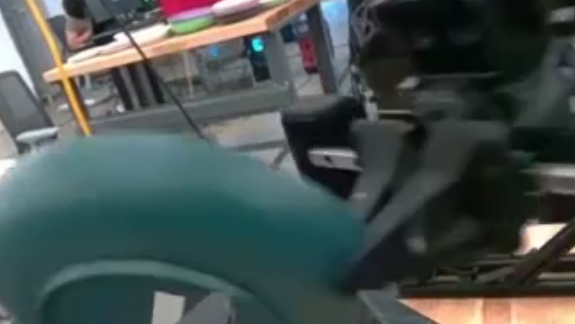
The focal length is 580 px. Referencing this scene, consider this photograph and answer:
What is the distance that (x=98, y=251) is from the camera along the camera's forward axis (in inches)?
8.26

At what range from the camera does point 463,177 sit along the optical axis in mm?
230

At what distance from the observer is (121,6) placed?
4.550 meters

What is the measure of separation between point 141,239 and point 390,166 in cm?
11.1

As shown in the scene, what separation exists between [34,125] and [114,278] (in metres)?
3.651

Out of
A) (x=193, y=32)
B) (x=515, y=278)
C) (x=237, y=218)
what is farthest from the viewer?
(x=193, y=32)

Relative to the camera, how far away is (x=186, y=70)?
14.749ft

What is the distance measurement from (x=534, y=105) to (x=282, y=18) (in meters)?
2.371

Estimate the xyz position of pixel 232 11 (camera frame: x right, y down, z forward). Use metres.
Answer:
(-0.246, -0.647, 2.574)

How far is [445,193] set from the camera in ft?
0.755

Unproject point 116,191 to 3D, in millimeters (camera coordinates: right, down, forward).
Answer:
(-62, 11, 203)

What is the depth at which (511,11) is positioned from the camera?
0.800 ft

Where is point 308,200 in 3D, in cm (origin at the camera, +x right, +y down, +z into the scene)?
(0.8, 1.5, 21.7)

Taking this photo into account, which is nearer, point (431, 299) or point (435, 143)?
point (435, 143)

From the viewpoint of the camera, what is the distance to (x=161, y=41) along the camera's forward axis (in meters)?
2.666

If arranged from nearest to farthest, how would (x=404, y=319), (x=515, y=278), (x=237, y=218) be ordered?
(x=404, y=319)
(x=237, y=218)
(x=515, y=278)

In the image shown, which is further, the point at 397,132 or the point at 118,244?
the point at 397,132

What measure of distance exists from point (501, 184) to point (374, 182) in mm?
50

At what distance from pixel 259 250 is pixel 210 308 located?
11.5 centimetres

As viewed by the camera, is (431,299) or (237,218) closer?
(237,218)

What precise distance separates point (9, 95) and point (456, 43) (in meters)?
3.786

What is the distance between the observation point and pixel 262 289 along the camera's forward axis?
21.4cm

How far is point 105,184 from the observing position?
0.204m
